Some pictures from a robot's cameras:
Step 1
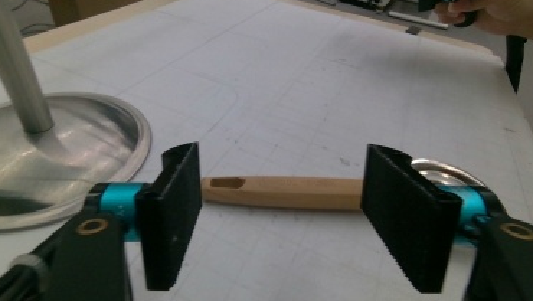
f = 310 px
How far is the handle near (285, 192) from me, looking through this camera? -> 200mm.
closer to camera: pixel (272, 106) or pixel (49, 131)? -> Pixel (49, 131).
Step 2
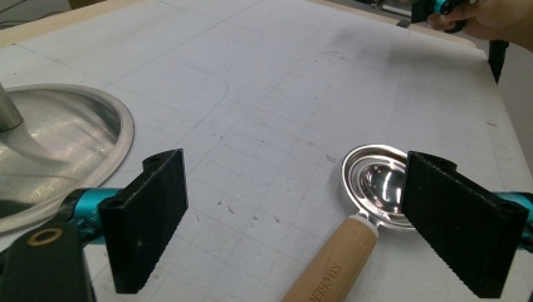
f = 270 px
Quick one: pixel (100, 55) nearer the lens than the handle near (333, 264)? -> No.
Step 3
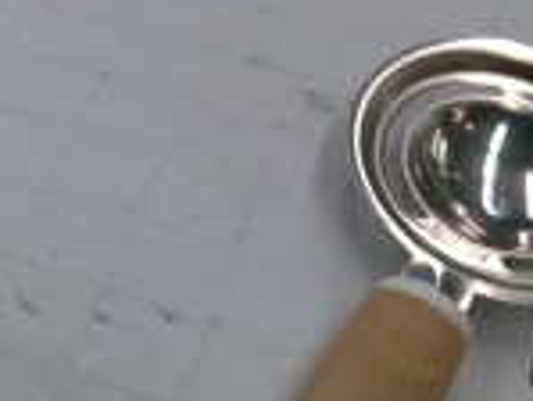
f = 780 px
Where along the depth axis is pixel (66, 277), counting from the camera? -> 166mm.
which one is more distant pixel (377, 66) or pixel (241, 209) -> Pixel (377, 66).
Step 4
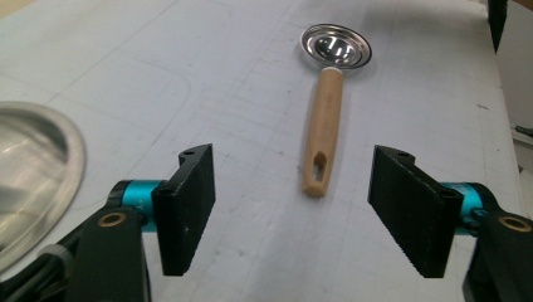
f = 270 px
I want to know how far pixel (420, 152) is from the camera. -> 224mm.
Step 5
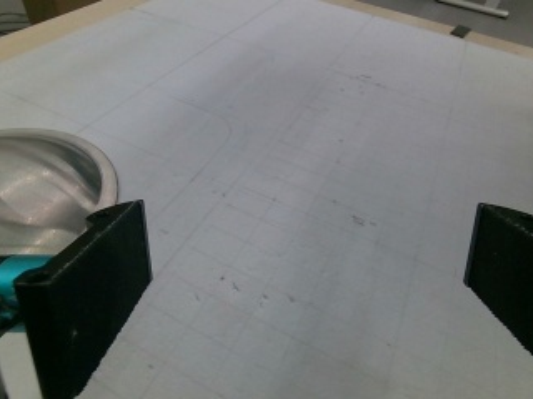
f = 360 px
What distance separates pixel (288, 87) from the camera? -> 344mm.
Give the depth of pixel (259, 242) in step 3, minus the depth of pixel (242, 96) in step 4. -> -65mm.
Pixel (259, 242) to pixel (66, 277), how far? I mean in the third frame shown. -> 44mm.
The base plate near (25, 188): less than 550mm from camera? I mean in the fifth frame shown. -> Yes.
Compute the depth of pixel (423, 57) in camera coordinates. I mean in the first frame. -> 457mm.
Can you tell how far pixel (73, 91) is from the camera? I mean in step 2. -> 236mm.
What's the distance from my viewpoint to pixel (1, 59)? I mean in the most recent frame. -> 332mm.
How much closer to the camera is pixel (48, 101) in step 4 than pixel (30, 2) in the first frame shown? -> 1915mm.
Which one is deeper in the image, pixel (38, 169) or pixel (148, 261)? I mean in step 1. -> Pixel (38, 169).
